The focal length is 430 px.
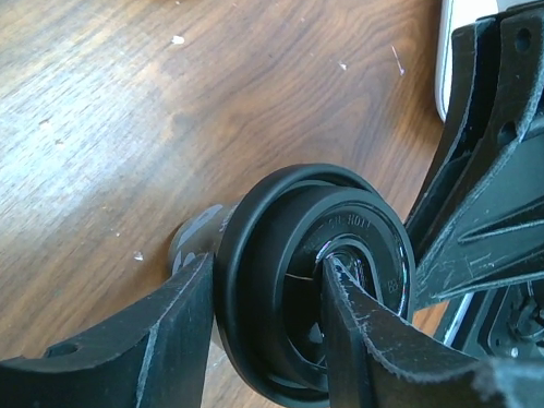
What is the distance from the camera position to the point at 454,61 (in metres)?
0.181

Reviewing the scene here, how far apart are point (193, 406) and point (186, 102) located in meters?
0.164

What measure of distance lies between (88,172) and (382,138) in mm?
203

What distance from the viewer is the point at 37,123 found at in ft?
0.631

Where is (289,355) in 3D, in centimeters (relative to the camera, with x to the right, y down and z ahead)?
(0.6, 4.8, 13.5)

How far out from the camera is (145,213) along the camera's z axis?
217 millimetres

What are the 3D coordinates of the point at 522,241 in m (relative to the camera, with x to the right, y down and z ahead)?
(0.101, 0.015, 0.165)

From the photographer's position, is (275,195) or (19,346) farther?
(19,346)

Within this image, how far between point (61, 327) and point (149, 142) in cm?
9.6

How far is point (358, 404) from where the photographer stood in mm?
68

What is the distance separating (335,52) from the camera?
28.9 centimetres

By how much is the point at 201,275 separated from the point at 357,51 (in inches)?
9.20

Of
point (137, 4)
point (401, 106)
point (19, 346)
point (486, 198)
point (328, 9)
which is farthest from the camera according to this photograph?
point (401, 106)

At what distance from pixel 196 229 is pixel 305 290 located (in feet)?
0.291

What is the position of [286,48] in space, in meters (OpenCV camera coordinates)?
(0.009, -0.098, 0.267)

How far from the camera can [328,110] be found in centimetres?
28.4

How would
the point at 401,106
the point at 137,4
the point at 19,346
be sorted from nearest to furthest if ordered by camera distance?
1. the point at 19,346
2. the point at 137,4
3. the point at 401,106

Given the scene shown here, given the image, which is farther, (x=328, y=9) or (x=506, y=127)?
(x=328, y=9)

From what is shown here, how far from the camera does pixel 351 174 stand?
167mm

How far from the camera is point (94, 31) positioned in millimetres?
206

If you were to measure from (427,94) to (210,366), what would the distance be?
10.44 inches

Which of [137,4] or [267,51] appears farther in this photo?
[267,51]

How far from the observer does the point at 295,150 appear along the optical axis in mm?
269
